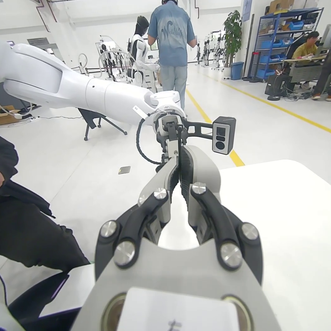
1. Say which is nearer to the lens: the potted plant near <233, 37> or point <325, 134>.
Point <325, 134>
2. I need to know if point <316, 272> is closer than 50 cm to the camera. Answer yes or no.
Yes
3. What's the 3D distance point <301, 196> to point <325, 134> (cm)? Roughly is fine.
215 cm
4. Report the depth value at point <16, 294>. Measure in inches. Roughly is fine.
38 in
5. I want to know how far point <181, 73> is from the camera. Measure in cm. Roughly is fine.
178 cm
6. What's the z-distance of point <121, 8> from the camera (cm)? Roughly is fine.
472 cm
